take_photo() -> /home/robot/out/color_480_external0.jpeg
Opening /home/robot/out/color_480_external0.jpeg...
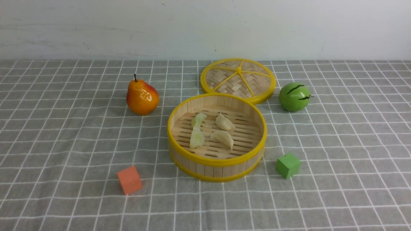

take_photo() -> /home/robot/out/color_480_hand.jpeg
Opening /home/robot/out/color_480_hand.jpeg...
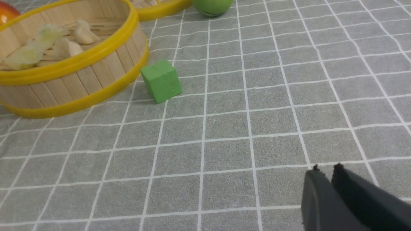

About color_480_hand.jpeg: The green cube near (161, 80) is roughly 39mm across.
